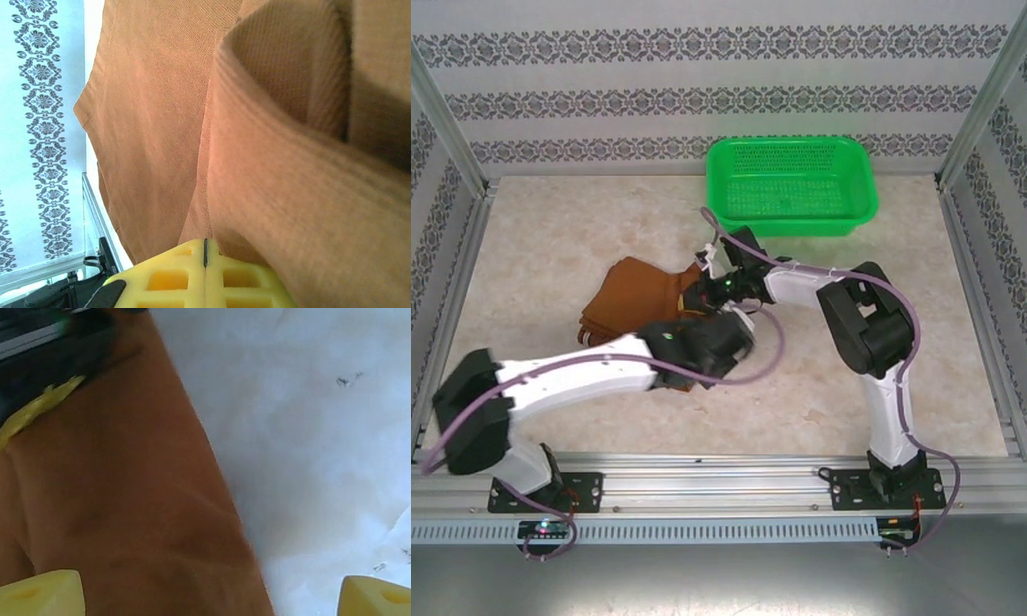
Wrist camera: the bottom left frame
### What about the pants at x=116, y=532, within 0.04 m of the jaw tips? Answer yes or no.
No.

